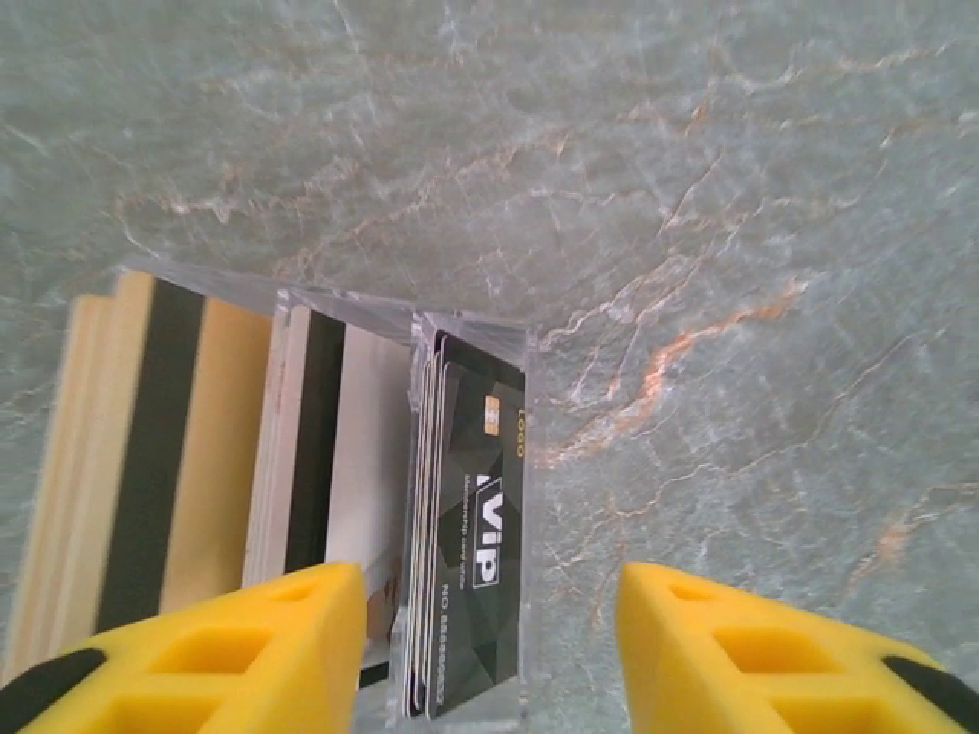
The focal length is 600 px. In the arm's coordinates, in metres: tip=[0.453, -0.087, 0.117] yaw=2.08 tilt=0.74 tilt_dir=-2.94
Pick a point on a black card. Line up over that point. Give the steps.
Black card: pixel (471, 535)
Going straight down, the gripper lands at: (433, 565)
Gap right in the image: about 0.011 m
Gap up in the image: about 0.006 m
Image right, in the arm's axes = (cos(yaw), sin(yaw)) = (cos(2.08), sin(2.08)) = (-0.487, 0.873)
Image up, in the arm's axes = (-sin(yaw), cos(yaw)) = (-0.873, -0.487)
Move = gap right * image right + gap up * image up = 0.011 * (-0.487, 0.873) + 0.006 * (-0.873, -0.487) = (-0.011, 0.007) m
New position = tip + move = (0.453, -0.087) + (-0.011, 0.007) = (0.442, -0.080) m
Length of the move = sqrt((-0.011)^2 + 0.007^2) = 0.013 m
Lined up already (within 0.02 m)? 0.013 < 0.02, so yes
